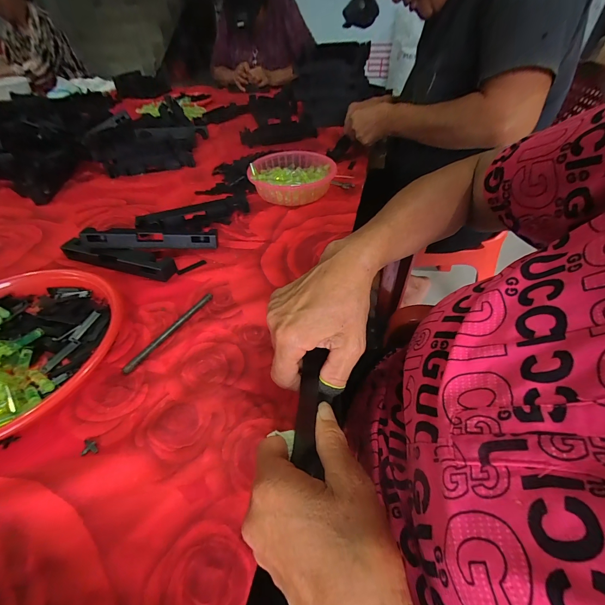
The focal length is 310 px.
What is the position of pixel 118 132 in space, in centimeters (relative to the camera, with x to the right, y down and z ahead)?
(-45.5, -41.9, 76.1)

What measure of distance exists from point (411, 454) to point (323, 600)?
0.326 feet

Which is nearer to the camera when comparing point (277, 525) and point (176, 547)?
point (277, 525)

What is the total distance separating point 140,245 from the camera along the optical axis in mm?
470

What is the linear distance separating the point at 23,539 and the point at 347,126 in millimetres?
862

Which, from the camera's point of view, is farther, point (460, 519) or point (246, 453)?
point (246, 453)

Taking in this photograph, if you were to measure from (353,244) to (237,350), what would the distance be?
0.180m

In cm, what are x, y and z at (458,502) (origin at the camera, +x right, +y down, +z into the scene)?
(8.0, 10.3, 15.9)

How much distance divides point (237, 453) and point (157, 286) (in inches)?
10.65

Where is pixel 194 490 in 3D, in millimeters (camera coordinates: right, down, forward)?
(-90, 157, 252)

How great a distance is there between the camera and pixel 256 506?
6.64 inches

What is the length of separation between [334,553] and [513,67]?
696 millimetres

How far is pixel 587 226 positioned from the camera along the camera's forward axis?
212 millimetres

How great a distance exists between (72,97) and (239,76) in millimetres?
685

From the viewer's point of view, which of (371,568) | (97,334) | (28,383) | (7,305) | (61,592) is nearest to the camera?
(371,568)

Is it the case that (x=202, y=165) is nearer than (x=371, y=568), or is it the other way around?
(x=371, y=568)

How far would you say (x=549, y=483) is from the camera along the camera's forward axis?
0.140 meters

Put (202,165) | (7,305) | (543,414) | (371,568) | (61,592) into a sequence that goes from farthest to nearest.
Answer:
1. (202,165)
2. (7,305)
3. (61,592)
4. (543,414)
5. (371,568)

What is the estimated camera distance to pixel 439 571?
0.513 feet

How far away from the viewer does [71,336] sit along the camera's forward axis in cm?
36.3

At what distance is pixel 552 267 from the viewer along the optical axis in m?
0.209

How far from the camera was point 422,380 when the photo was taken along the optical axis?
224mm

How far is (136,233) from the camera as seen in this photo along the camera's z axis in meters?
0.467
